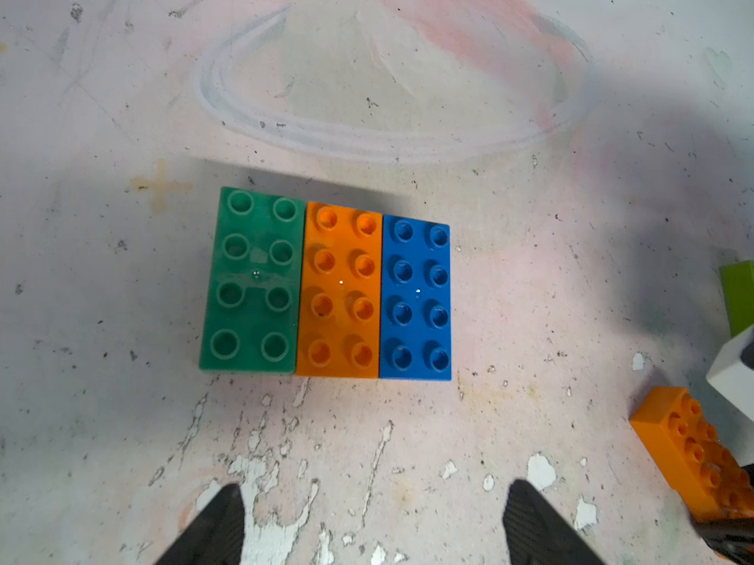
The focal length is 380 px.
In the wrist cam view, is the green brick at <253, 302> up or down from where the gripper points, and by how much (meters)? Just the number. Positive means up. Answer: 0.016
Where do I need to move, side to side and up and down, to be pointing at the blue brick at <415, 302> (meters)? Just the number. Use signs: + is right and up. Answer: 0.017, 0.005
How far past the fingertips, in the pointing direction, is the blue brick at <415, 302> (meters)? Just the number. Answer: 0.073
